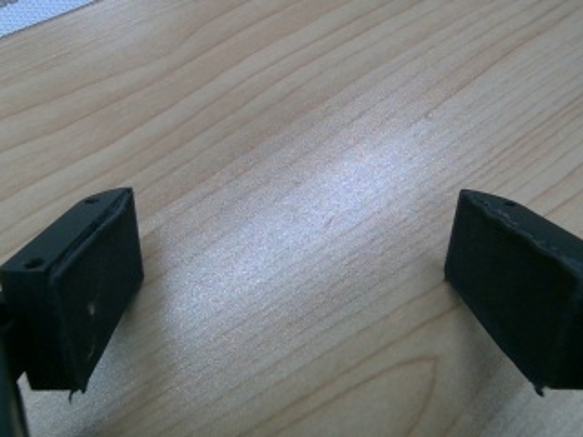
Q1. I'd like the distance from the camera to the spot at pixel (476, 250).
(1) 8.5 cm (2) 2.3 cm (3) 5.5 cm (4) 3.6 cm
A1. 1

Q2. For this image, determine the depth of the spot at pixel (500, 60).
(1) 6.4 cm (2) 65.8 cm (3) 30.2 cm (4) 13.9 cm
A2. 4

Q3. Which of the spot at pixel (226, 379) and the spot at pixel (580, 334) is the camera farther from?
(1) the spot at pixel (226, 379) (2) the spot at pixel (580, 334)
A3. 1

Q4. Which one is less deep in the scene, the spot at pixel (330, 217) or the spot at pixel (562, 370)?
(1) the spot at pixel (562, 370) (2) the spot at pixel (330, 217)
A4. 1

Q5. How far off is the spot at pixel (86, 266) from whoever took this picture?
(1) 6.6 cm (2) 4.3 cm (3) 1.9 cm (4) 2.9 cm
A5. 1

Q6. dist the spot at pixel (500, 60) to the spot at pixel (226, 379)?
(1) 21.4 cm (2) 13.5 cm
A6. 2

